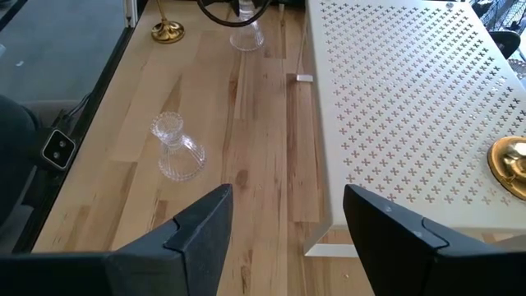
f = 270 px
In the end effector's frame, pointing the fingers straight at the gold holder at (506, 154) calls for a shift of 20.4 centimetres right and 3.4 centimetres down.
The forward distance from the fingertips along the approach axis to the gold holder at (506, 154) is 12.4 centimetres.
